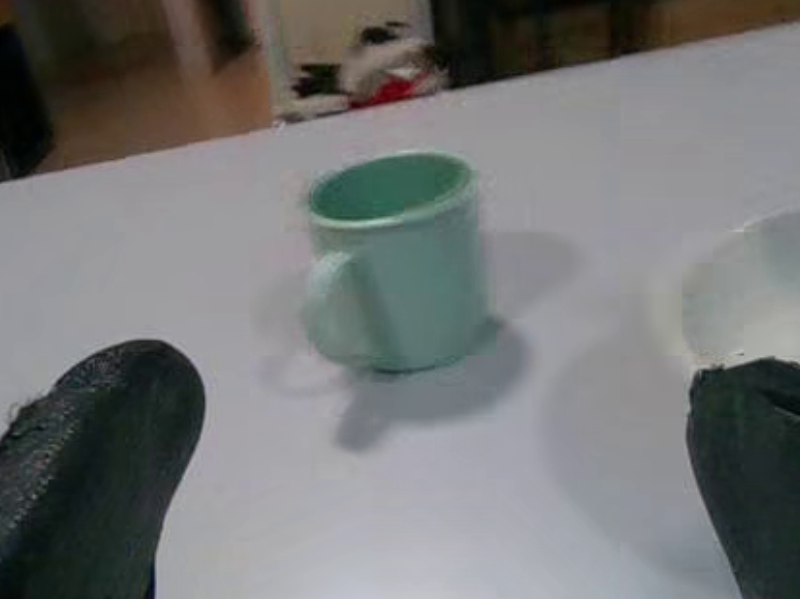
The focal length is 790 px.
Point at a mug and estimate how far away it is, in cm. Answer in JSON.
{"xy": [397, 257], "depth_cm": 32.1}
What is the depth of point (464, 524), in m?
0.280
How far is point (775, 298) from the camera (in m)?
0.290
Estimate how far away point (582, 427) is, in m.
0.309
